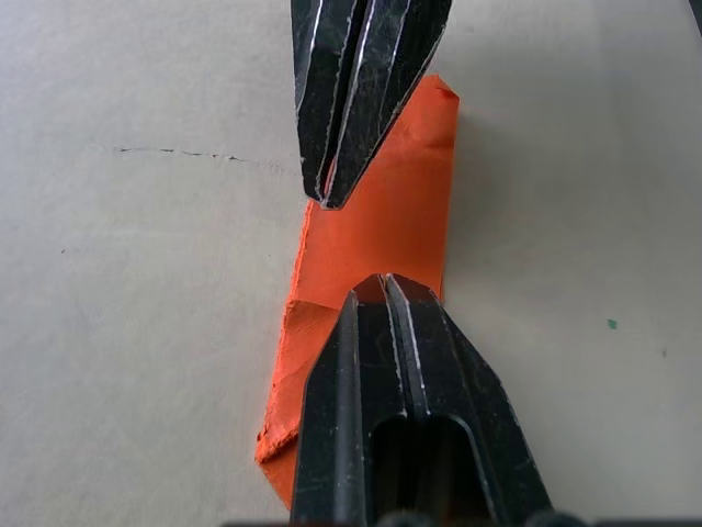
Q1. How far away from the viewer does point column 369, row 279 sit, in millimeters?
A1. 100 millimeters

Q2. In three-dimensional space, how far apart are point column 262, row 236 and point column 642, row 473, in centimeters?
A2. 10 centimeters

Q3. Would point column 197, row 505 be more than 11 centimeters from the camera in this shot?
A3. nope

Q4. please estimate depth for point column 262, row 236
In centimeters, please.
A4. 11 centimeters

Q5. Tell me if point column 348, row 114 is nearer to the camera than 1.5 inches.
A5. nope

